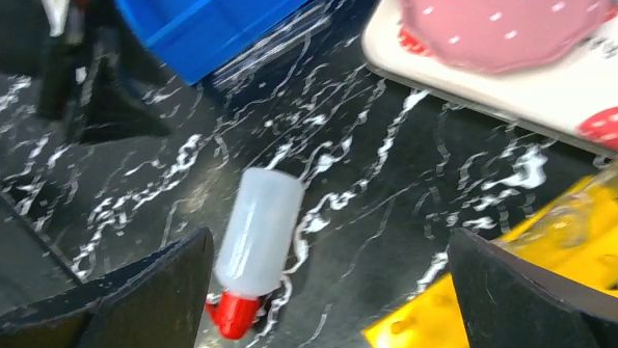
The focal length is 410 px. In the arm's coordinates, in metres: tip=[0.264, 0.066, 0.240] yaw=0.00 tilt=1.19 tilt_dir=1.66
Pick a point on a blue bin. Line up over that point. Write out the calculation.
Blue bin: pixel (224, 7)
Where the gripper would land: (390, 281)
Error right in the picture ≈ -0.148 m
Error up in the picture ≈ 0.269 m
Picture right, in the arm's axes = (cos(yaw), sin(yaw)) = (cos(0.00), sin(0.00)) = (1.000, 0.000)
Picture up, in the arm's axes = (-sin(yaw), cos(yaw)) = (0.000, 1.000)
Move = error right * picture right + error up * picture up = -0.148 * (1.000, 0.000) + 0.269 * (0.000, 1.000) = (-0.148, 0.269) m
Target = tip + move = (0.264, 0.066) + (-0.148, 0.269) = (0.116, 0.335) m
Distance to move = sqrt((-0.148)^2 + 0.269^2) = 0.307 m
Lined up before the move (within 0.02 m)? 0.307 >= 0.02, so no
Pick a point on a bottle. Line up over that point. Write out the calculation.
Bottle: pixel (250, 262)
Where the gripper would land: (390, 281)
Error right in the picture ≈ -0.111 m
Error up in the picture ≈ 0.014 m
Picture right, in the arm's axes = (cos(yaw), sin(yaw)) = (cos(0.00), sin(0.00)) = (1.000, 0.000)
Picture up, in the arm's axes = (-sin(yaw), cos(yaw)) = (0.000, 1.000)
Move = error right * picture right + error up * picture up = -0.111 * (1.000, 0.000) + 0.014 * (0.000, 1.000) = (-0.111, 0.014) m
Target = tip + move = (0.264, 0.066) + (-0.111, 0.014) = (0.153, 0.080) m
Distance to move = sqrt((-0.111)^2 + 0.014^2) = 0.112 m
Lined up before the move (within 0.02 m)? 0.112 >= 0.02, so no
